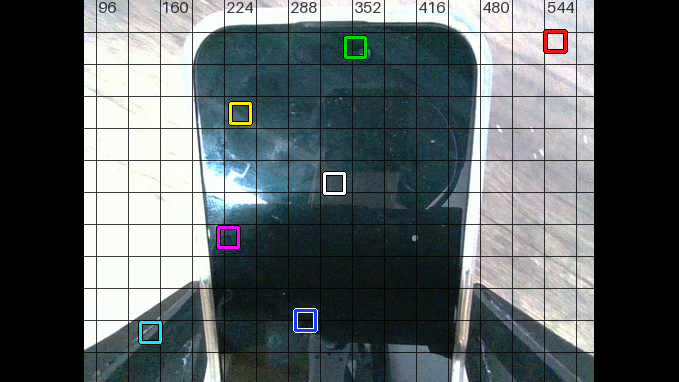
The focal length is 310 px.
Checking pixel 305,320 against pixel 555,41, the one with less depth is pixel 305,320.
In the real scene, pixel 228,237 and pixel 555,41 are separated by 274 mm, point to point.
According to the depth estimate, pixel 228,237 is 85 mm from the camera.
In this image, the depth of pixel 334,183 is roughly 83 mm.
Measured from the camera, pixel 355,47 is 74 mm away.
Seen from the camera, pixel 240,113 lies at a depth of 79 mm.
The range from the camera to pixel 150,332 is 61 mm.
